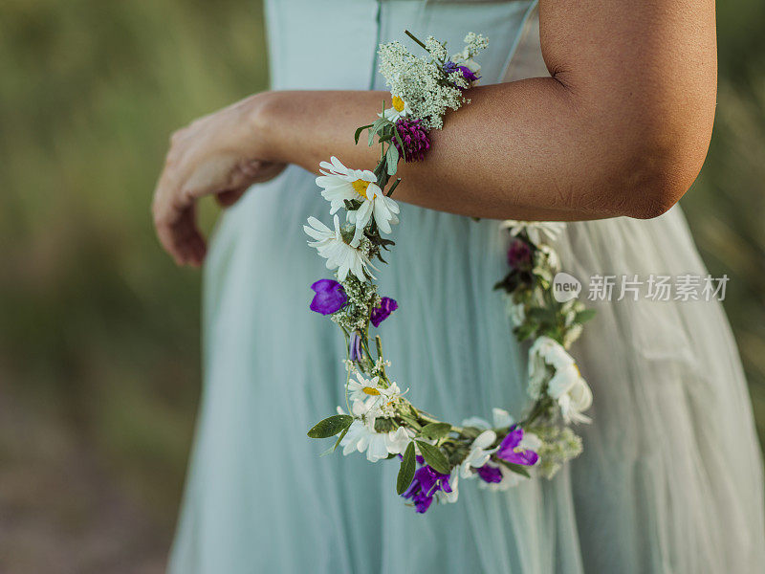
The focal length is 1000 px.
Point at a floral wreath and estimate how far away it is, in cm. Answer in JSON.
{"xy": [364, 307], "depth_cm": 57.6}
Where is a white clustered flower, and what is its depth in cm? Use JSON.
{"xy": [426, 78], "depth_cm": 55.9}
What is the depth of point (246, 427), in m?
0.726
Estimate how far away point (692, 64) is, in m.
0.518
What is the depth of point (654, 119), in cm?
51.7
